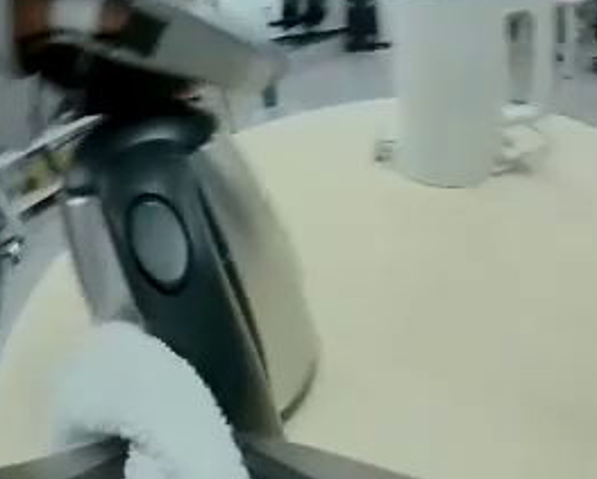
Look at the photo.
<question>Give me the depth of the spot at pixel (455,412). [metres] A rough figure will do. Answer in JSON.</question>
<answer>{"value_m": 0.23}</answer>
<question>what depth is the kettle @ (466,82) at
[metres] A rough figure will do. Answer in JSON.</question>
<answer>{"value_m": 0.38}</answer>
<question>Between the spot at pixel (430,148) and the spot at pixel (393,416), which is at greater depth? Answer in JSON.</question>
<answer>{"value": "spot at pixel (430,148)"}</answer>
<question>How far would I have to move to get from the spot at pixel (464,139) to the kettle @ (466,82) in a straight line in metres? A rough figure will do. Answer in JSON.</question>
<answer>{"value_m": 0.07}</answer>
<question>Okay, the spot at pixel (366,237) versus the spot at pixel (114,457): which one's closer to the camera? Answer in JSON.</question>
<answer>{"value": "spot at pixel (114,457)"}</answer>
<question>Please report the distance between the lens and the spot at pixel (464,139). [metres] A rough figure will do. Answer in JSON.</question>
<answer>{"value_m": 0.42}</answer>
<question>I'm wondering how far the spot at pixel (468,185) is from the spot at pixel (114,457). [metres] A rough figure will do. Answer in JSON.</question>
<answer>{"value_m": 0.48}</answer>
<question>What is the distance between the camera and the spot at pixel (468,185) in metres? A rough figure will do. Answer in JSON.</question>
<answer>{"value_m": 0.45}</answer>
